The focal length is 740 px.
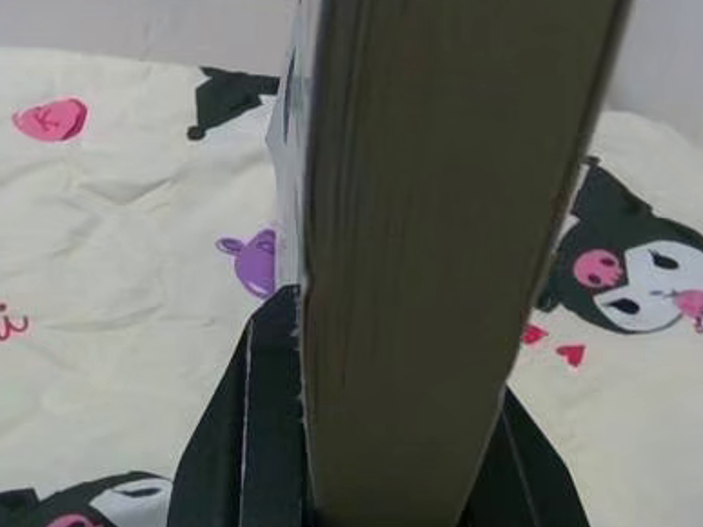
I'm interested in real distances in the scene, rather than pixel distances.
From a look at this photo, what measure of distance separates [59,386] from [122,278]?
107 mm

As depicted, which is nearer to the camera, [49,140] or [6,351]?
[6,351]

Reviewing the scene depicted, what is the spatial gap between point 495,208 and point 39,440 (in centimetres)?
48.5

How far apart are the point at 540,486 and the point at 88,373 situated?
496 millimetres

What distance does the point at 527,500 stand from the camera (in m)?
0.072

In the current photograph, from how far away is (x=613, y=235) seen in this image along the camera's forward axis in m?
0.674

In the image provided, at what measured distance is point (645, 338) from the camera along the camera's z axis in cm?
59.9

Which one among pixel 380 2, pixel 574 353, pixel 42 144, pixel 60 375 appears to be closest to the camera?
pixel 380 2

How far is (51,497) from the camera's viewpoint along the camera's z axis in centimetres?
44.8

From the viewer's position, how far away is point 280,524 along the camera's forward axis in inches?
2.54

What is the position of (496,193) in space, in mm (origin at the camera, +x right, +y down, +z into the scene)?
(11, -5, 58)

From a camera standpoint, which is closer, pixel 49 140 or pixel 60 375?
pixel 60 375

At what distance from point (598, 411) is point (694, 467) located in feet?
0.219

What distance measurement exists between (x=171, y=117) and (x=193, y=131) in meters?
0.030

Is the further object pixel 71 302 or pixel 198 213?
pixel 198 213

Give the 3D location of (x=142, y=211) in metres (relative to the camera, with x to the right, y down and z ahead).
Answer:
(-0.181, -0.044, 0.639)

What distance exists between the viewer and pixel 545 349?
0.594m

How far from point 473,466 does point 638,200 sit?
68.7 centimetres

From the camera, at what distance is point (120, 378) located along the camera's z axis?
1.715 ft

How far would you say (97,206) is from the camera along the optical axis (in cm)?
63.7

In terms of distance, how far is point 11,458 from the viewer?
466mm

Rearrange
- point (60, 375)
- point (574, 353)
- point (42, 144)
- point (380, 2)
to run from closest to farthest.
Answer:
point (380, 2) < point (60, 375) < point (574, 353) < point (42, 144)

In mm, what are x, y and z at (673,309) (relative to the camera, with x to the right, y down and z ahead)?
(253, 36, 618)
